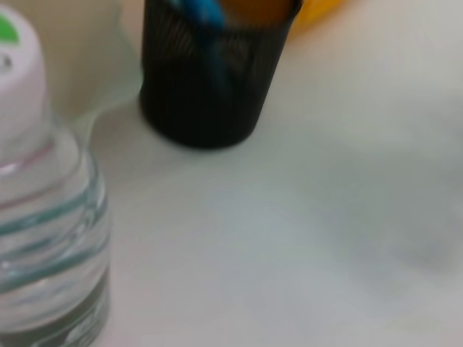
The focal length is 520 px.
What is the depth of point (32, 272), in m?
0.155
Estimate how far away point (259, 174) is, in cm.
32.9
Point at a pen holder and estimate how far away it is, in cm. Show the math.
Position in the image: (216, 62)
Endpoints: (142, 46), (282, 50)
Size in the image = √((282 - 142)² + (50 - 46)²) = 140 px
Actual size ≈ 7.8 cm
Distance = focal length × actual size / size in the image = 520 × 7.8 / 140 = 29.0 cm
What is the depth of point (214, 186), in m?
0.316
